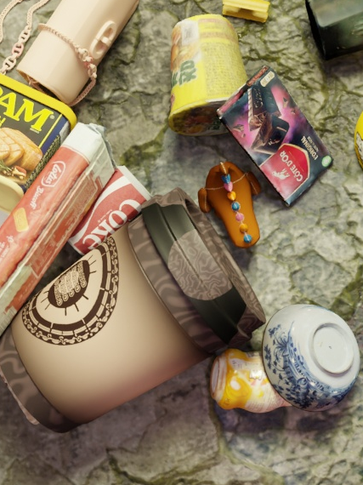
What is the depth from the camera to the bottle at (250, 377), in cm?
81.5
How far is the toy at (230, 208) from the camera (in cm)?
81.5
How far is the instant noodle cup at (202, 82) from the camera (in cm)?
83.4
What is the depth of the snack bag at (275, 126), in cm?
81.4
